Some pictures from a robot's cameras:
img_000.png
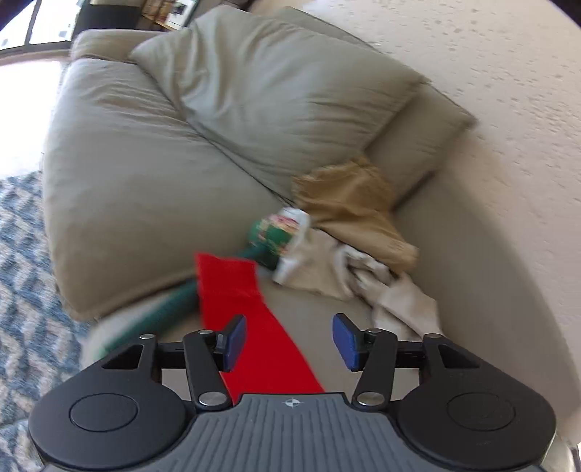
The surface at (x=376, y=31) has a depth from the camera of 643 mm.
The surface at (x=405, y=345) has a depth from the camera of 92 mm.
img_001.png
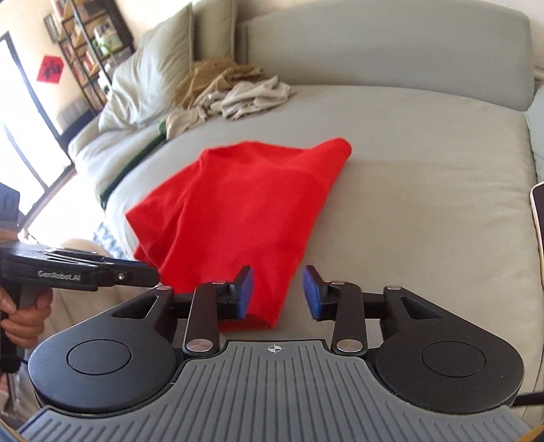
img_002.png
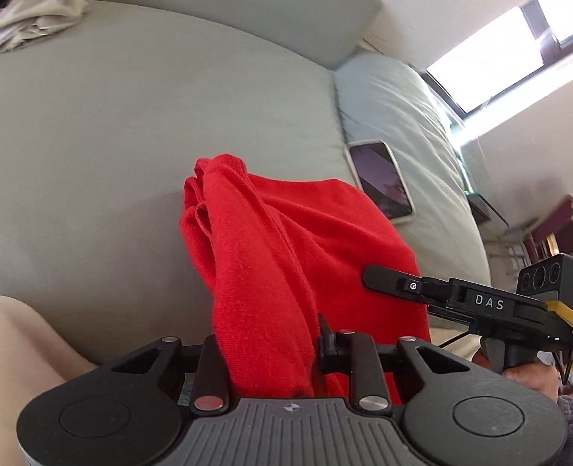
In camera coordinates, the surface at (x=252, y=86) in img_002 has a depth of 388 mm.
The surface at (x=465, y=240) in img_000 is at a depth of 547 mm.
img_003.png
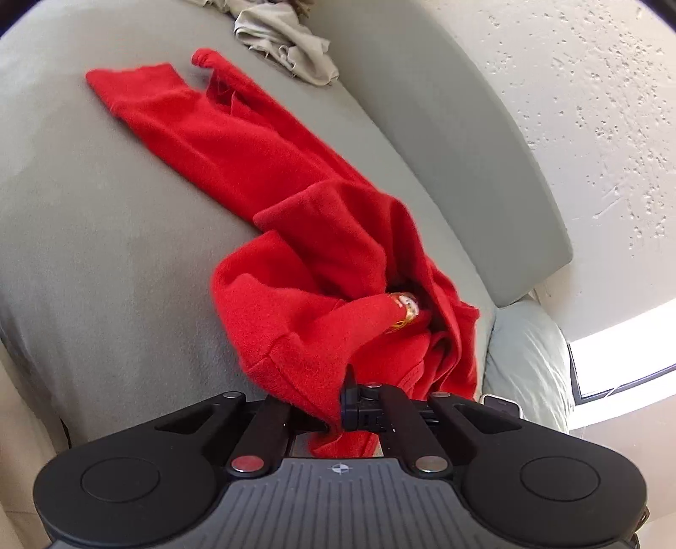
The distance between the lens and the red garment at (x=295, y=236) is 177 mm.
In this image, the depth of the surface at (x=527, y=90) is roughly 507 mm.
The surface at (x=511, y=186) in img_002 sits 1360 mm from the camera.
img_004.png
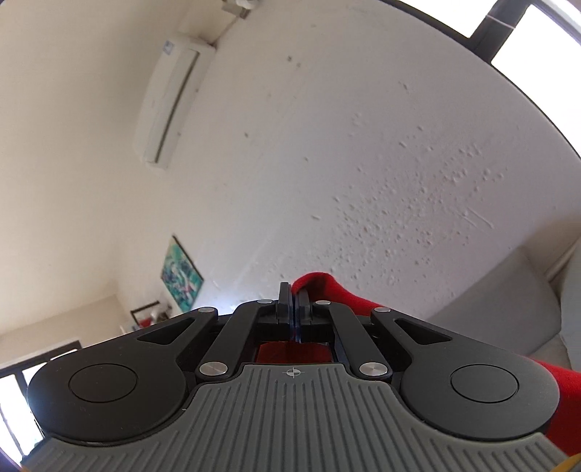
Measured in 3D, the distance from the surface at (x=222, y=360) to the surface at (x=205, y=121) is 496 mm.
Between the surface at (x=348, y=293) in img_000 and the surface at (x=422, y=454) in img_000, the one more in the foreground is the surface at (x=422, y=454) in img_000.
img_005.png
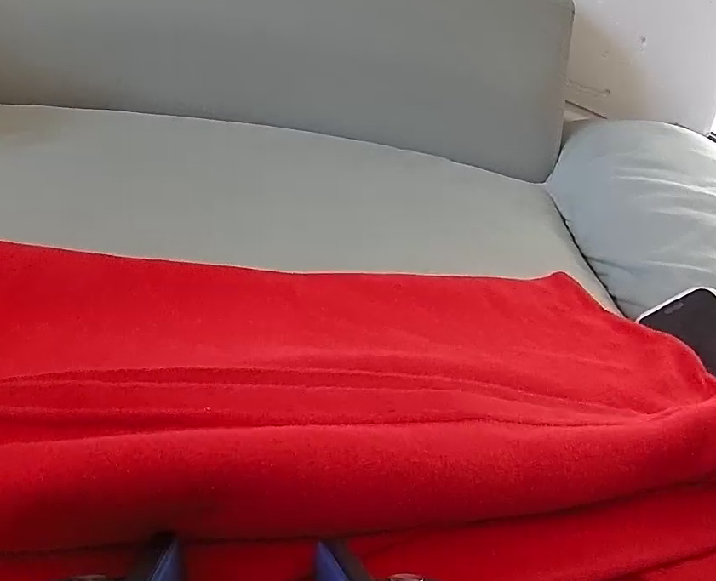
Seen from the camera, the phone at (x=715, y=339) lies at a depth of 398 mm.
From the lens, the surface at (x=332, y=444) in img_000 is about 44 mm away.
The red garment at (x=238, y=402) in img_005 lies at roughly 183 mm from the camera.
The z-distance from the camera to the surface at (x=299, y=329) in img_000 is 320 mm.
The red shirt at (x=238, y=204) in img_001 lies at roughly 268 mm from the camera.
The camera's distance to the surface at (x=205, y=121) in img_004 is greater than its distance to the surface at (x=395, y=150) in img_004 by 196 mm.
